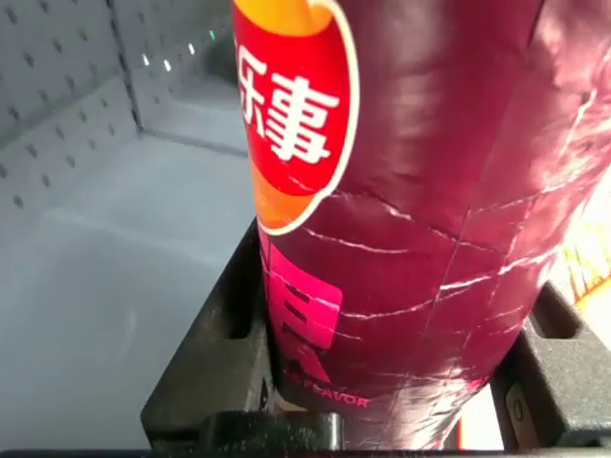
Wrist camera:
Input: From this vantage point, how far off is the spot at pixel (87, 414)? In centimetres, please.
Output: 19.9 centimetres
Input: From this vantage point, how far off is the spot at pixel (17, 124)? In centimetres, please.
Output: 26.7 centimetres
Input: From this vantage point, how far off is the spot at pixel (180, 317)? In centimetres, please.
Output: 24.2 centimetres
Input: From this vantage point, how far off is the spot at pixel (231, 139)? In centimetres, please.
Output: 38.7 centimetres
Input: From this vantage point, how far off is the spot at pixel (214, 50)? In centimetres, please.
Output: 48.2 centimetres
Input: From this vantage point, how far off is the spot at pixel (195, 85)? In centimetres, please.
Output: 45.3 centimetres
